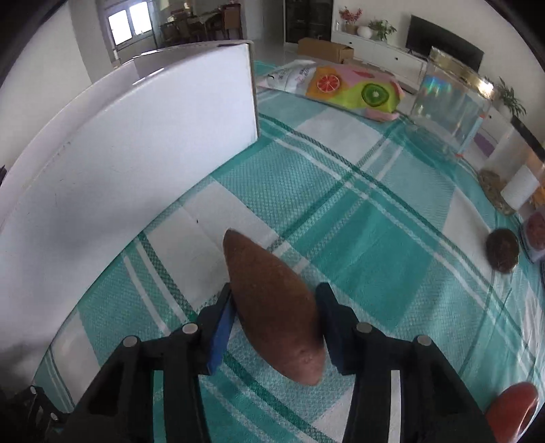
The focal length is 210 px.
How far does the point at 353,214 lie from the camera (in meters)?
0.147

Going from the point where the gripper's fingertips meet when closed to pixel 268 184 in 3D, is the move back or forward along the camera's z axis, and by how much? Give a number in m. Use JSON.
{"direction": "forward", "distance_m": 0.033}

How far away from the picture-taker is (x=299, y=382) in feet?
0.283

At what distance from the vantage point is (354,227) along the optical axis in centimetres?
14.2

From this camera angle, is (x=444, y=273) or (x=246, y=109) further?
(x=246, y=109)

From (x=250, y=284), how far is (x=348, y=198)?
10.1 centimetres

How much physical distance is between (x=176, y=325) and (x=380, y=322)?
5.01 inches

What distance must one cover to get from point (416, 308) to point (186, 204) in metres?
0.186

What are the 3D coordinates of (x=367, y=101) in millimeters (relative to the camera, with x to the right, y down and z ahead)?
(103, -150, 186)

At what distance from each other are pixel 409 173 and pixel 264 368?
0.204 metres

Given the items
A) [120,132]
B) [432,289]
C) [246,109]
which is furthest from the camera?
[246,109]

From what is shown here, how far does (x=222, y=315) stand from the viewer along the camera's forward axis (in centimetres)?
8.9

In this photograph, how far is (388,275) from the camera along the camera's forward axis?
0.407ft

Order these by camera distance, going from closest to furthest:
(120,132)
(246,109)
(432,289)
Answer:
(120,132) → (432,289) → (246,109)

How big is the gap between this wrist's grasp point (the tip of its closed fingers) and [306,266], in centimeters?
2.5

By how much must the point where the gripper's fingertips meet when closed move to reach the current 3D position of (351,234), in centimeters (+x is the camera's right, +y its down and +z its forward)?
(5.1, -3.6, 1.0)

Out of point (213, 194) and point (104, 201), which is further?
point (213, 194)

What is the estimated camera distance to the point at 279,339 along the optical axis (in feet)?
0.291

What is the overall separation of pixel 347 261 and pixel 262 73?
335 millimetres

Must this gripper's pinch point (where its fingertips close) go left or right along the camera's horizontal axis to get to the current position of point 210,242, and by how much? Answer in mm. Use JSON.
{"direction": "left", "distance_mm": 46}

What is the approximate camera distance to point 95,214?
98 millimetres

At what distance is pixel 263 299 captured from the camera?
0.097 metres

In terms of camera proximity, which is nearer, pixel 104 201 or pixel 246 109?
pixel 104 201

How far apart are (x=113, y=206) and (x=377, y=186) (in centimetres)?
20.2

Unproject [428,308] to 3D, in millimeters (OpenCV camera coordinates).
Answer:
(106, 51, 111)

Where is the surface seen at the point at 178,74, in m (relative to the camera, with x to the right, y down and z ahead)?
(-0.056, -0.093, 0.085)

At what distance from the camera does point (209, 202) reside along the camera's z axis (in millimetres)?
155
